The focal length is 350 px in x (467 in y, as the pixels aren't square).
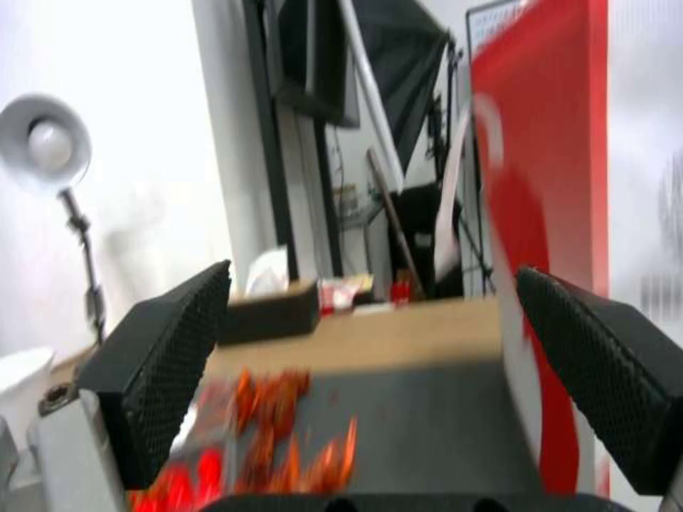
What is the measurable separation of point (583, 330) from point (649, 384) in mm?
18

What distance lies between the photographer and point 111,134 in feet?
2.394

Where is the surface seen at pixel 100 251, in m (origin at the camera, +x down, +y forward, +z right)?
(-0.010, 0.713, -0.508)

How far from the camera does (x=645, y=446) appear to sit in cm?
7.0

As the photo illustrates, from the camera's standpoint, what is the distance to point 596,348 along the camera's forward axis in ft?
0.269

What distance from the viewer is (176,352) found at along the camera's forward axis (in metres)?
0.084

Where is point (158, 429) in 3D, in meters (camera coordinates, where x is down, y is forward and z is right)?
(0.029, 0.077, -0.042)

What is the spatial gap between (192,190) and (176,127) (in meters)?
0.115

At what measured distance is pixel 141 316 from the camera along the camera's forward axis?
8.7 cm

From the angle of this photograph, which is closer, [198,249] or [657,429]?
[657,429]

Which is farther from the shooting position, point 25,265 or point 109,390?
point 25,265

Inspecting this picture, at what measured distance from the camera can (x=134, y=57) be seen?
785mm

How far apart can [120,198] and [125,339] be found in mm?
772

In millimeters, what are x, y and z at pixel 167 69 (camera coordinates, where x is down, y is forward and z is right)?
(-328, 791, -409)

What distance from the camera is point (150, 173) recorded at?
0.795 m

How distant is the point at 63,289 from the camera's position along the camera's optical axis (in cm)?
72.6

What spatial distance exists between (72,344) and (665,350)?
0.940 m

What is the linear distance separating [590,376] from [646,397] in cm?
1.6

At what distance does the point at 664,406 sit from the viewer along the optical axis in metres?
0.067
